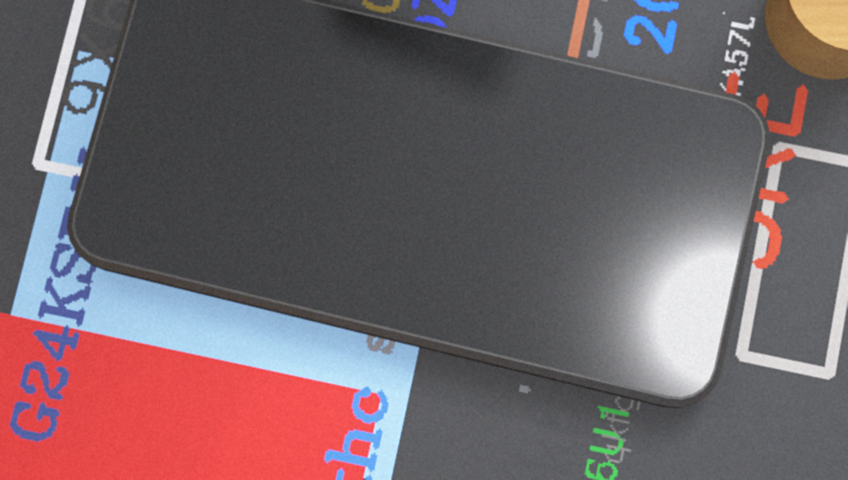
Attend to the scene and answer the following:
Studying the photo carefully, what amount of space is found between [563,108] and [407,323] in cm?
5.7

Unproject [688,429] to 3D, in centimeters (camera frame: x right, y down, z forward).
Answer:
(5.6, 4.0, 32.3)

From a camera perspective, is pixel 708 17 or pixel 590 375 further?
pixel 708 17

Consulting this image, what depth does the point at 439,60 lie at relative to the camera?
329 mm

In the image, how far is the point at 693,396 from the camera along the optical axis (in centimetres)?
31.6

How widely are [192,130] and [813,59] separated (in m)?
0.134

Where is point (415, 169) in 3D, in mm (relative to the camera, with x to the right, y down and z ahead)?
(-2, -15, 325)

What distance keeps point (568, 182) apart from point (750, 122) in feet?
0.135

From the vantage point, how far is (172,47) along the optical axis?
330mm

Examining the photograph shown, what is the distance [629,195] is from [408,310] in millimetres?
53

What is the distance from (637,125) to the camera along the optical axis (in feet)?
1.069

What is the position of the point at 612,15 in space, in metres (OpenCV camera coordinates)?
(0.042, -0.050, 0.339)

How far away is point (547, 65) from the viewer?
0.328m

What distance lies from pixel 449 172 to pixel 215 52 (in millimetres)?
57

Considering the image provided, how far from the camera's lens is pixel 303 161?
1.069 ft

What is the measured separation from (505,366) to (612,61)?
73mm

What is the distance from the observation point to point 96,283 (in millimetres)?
331

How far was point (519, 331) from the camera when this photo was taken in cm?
31.9

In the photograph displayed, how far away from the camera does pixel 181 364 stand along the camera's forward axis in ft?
1.074
